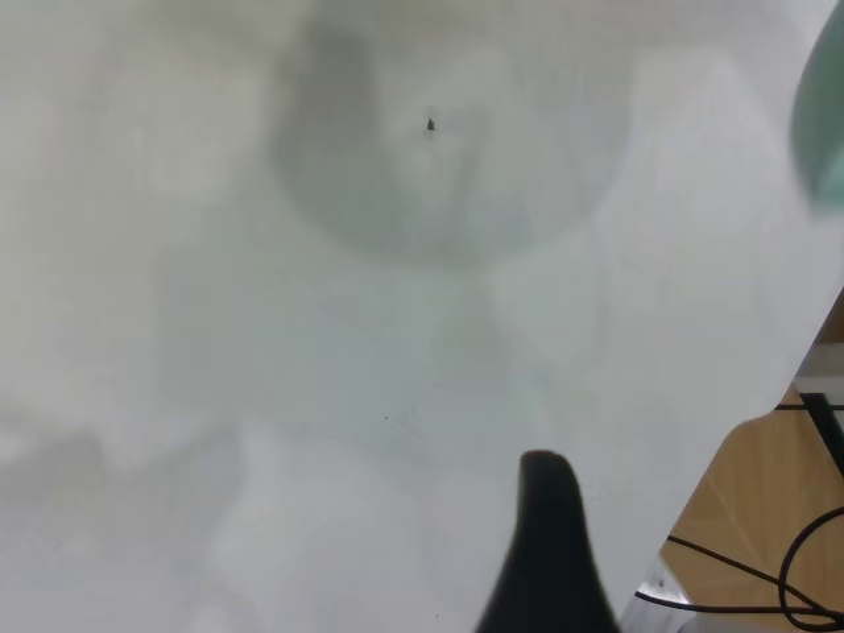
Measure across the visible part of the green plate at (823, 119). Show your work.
Physical size ~ 11.2 cm
Opposite edges: (817, 40), (817, 206)
Size in pixels = 206 - 40 = 166 px
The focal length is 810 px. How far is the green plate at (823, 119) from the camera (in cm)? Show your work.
Depth = focal length * physical size / size in pixels = 810 * 11.2 / 166 = 54.7 cm
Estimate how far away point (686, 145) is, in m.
0.443
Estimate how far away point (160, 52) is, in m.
0.266
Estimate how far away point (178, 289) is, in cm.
26.5
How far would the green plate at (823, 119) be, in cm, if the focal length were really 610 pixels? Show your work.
Depth = focal length * physical size / size in pixels = 610 * 11.2 / 166 = 41.2 cm
